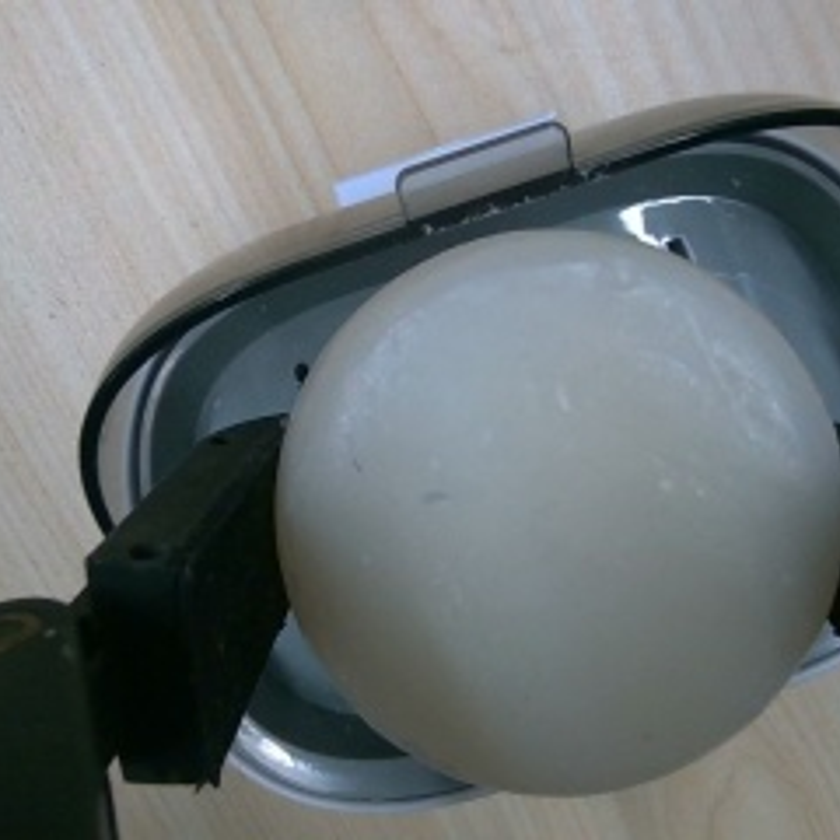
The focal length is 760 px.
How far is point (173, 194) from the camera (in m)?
0.147
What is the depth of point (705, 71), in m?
0.152
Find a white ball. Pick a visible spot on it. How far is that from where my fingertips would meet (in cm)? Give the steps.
Where the fingertips would meet: pixel (541, 463), depth ≈ 11.2 cm
White ball: pixel (561, 477), depth ≈ 7.6 cm
Forward = object depth - fingertip depth = 7.6 - 11.2 = -3.6 cm
Right of the fingertips ≈ -0.1 cm
Down from the fingertips ≈ -0.1 cm
Distance = √(forward² + right² + down²) = √((-3.6)² + (-0.1)² + (-0.1)²) = 3.6 cm
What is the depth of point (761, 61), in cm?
15.3
